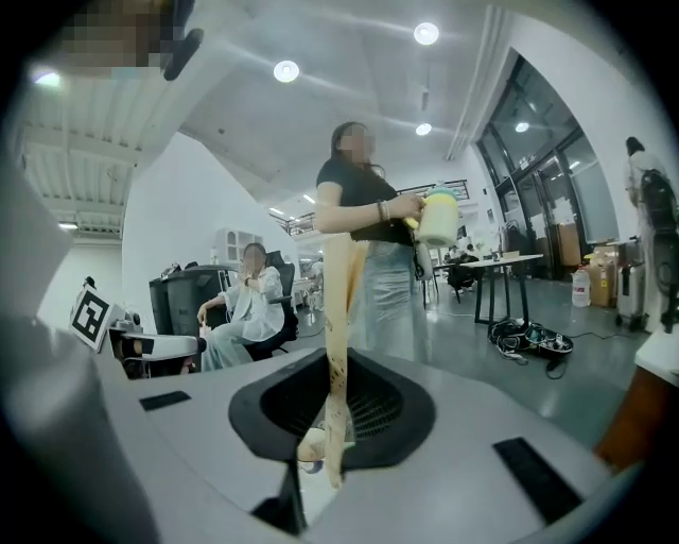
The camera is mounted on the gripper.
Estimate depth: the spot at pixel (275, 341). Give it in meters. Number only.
1.06

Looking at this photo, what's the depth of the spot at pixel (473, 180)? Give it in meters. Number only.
4.06

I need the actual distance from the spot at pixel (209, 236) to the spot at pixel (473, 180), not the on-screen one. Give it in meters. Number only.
7.42

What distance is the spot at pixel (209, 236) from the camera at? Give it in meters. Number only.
2.23

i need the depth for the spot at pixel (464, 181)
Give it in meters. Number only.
4.53

